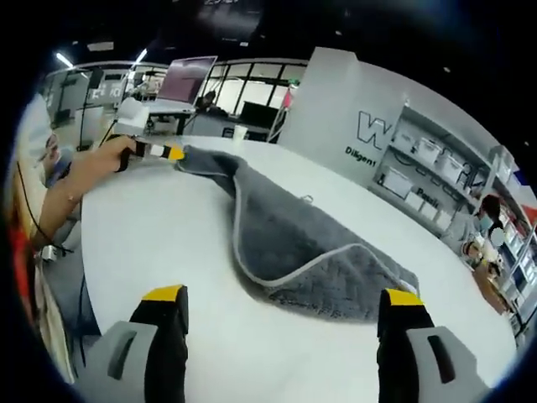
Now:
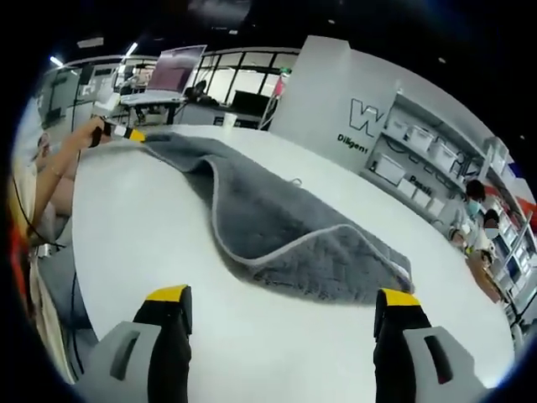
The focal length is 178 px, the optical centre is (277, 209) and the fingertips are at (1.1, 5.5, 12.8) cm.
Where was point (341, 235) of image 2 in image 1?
[353, 254]
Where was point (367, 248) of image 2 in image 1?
[378, 268]
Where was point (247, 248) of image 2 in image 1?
[263, 269]
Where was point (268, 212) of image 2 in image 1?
[283, 231]
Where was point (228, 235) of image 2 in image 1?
[247, 255]
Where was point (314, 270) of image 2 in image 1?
[327, 290]
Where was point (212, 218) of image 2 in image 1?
[233, 238]
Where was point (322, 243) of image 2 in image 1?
[335, 263]
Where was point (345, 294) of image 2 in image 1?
[356, 313]
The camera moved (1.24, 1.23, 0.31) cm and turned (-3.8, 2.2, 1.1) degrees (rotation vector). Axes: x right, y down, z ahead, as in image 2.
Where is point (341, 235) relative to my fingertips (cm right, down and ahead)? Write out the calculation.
Match in image 1: (353, 254)
Lens distortion: small
With the camera's turn undone = (353, 254) rotated by (3.8, -2.2, -1.1) degrees = (345, 240)
Disparity in y = 240 - 235 = 5 px, too small to triangulate
Estimated depth ≈ 29.3 cm
Right of the camera ≈ 11.1 cm
Down from the camera ≈ 4.5 cm
From the fingertips = (right, down, depth) - fingertips = (11.1, 4.5, 29.3) - (1.1, 5.5, 12.8) = (10.0, -1.0, 16.5) cm
Between the fingers? no
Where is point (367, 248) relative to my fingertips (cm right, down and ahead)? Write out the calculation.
Match in image 1: (378, 268)
Lens distortion: too large to triangulate
Estimated depth ≈ 27.7 cm
Right of the camera ≈ 15.5 cm
Down from the camera ≈ 6.9 cm
From the fingertips = (right, down, depth) - fingertips = (15.5, 6.9, 27.7) - (1.1, 5.5, 12.8) = (14.4, 1.4, 14.9) cm
Between the fingers? no
